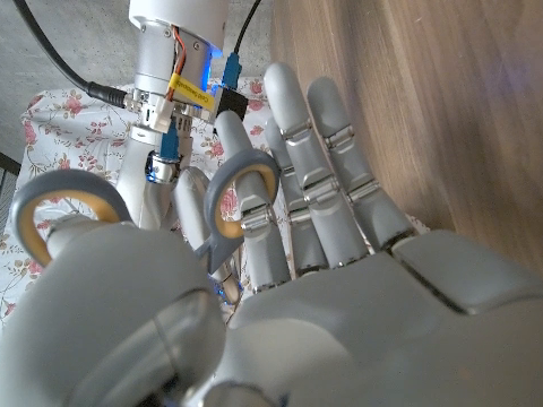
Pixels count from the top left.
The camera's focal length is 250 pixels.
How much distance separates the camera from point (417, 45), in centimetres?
18.9 centimetres
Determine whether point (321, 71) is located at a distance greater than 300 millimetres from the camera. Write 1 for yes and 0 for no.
1
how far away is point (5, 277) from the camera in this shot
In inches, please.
27.7 inches
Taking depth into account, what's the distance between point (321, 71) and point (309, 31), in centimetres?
10.5 centimetres
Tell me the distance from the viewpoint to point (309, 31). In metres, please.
0.457 metres
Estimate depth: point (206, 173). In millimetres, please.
863 millimetres
